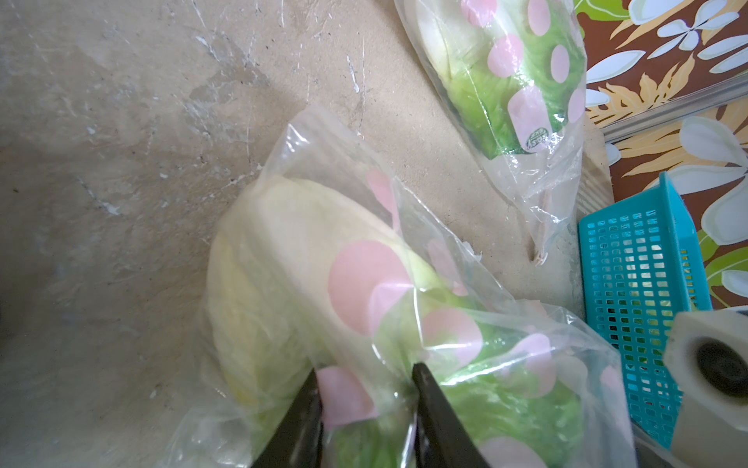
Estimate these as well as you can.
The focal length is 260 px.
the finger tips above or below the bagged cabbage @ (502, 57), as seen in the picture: below
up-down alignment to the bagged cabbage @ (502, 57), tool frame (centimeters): 11 up
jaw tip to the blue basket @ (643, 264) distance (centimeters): 41
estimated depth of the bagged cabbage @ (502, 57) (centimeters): 19
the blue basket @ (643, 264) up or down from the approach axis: down
